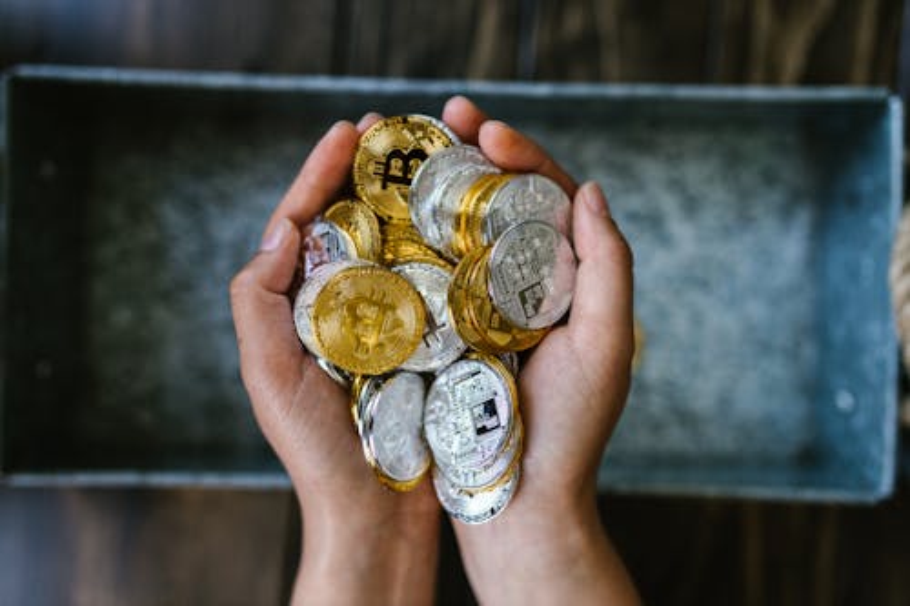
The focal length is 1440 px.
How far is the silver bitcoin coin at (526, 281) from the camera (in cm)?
51.1
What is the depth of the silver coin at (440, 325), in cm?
52.1
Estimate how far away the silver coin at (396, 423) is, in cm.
51.1
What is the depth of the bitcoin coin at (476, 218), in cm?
52.3
